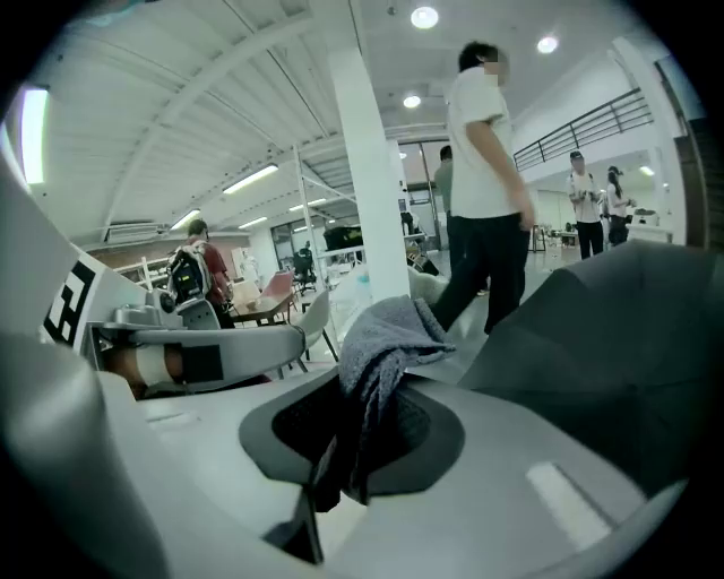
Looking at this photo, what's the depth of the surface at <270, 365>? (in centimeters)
Approximately 8.7 centimeters
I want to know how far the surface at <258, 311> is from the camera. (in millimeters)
Approximately 1332 millimeters
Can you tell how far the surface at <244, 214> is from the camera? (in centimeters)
Approximately 456.7 centimeters
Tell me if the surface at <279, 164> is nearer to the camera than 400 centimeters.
Yes
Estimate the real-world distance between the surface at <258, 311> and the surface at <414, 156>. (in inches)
Approximately 274.8 inches
